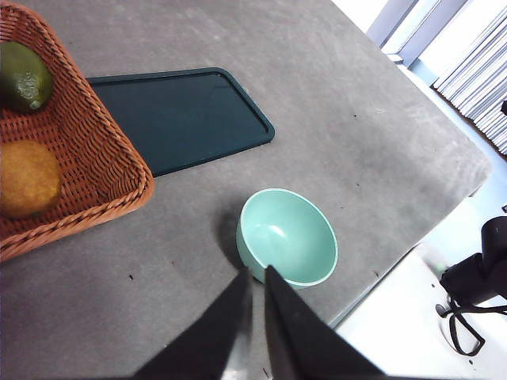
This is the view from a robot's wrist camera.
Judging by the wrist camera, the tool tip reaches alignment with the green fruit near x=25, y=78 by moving up.
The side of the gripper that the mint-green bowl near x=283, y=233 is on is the right.
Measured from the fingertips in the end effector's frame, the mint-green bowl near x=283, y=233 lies 3.0 cm right, 13.6 cm down and 29.7 cm forward.
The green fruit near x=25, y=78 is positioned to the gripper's left.
